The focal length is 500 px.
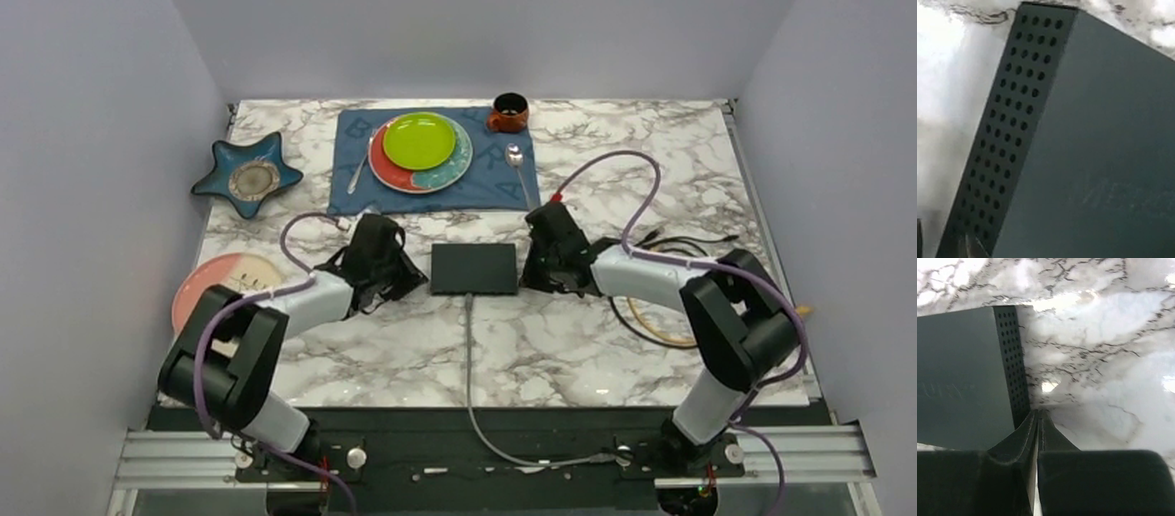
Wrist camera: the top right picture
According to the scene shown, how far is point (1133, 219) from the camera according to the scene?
19.3 cm

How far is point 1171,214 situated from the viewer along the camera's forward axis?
0.212 meters

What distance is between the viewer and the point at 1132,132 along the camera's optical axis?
176 mm

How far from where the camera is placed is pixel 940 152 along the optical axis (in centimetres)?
15.4

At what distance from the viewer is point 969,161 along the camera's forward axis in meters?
0.160

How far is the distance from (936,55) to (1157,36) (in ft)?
0.339

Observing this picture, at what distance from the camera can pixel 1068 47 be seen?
0.472 feet

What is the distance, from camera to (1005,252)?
0.490ft

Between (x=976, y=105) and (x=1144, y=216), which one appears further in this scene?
(x=1144, y=216)

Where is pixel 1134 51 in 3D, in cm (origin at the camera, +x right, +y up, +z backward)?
(2.6, 2.3, -16.5)

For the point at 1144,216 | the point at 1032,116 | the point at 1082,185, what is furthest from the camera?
the point at 1144,216

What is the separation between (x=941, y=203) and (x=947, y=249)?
0.050ft

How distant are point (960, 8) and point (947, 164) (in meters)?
0.048

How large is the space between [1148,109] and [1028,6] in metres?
0.055

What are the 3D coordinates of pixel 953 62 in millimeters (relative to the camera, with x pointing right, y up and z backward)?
(-28, 20, -149)

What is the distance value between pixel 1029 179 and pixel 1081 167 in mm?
21

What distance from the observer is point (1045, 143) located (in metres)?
0.148

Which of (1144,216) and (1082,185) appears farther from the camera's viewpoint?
(1144,216)

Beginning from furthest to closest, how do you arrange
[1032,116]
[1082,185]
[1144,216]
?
[1144,216]
[1082,185]
[1032,116]

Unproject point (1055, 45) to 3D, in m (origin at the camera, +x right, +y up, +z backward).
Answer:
(0.002, 0.023, -0.145)

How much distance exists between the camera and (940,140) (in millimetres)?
153

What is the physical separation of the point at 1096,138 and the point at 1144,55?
3.1 cm
